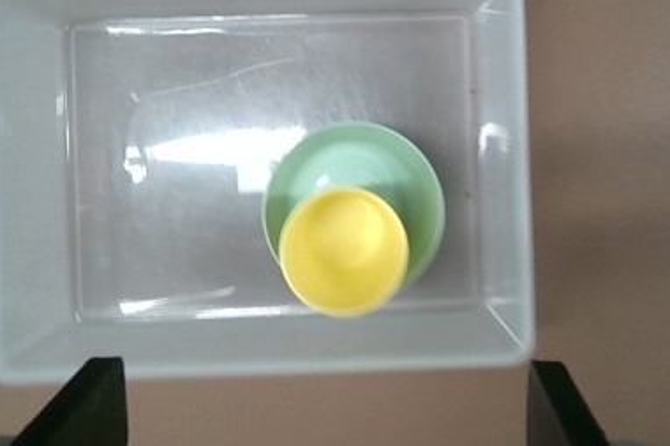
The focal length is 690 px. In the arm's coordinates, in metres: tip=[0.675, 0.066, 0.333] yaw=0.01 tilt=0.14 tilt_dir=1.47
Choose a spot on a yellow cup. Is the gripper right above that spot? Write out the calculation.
Yellow cup: at (342, 242)
Where the gripper would land: (349, 264)
Error right in the image ≈ -0.004 m
Error up in the image ≈ 0.014 m
Image right, in the arm's axes = (cos(yaw), sin(yaw)) = (cos(0.01), sin(0.01)) = (1.000, 0.010)
Image up, in the arm's axes = (-sin(yaw), cos(yaw)) = (-0.010, 1.000)
Move = error right * image right + error up * image up = -0.004 * (1.000, 0.010) + 0.014 * (-0.010, 1.000) = (-0.004, 0.014) m
Target = tip + move = (0.675, 0.066) + (-0.004, 0.014) = (0.671, 0.080) m
Distance to move = sqrt((-0.004)^2 + 0.014^2) = 0.015 m
Lined up (within 0.02 m)? 0.015 < 0.02, so yes
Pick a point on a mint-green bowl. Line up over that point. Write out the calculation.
Mint-green bowl: at (358, 154)
Where the gripper would land: (349, 264)
Error right in the image ≈ 0.007 m
Error up in the image ≈ 0.071 m
Image right, in the arm's axes = (cos(yaw), sin(yaw)) = (cos(0.01), sin(0.01)) = (1.000, 0.010)
Image up, in the arm's axes = (-sin(yaw), cos(yaw)) = (-0.010, 1.000)
Move = error right * image right + error up * image up = 0.007 * (1.000, 0.010) + 0.071 * (-0.010, 1.000) = (0.006, 0.071) m
Target = tip + move = (0.675, 0.066) + (0.006, 0.071) = (0.681, 0.137) m
Distance to move = sqrt(0.006^2 + 0.071^2) = 0.071 m
Lined up before the move (within 0.02 m)? 0.071 >= 0.02, so no
